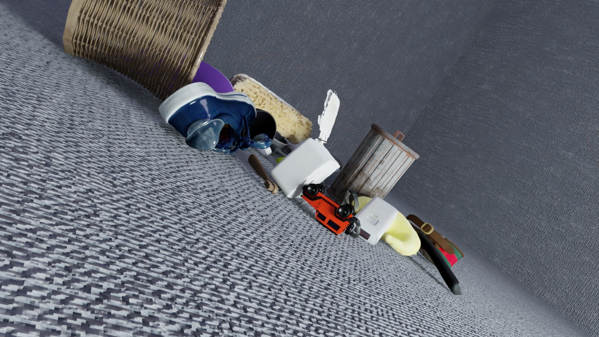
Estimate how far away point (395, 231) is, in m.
0.87
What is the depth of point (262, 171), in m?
0.72
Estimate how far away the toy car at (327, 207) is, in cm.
67.8
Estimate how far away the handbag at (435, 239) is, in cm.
96.3
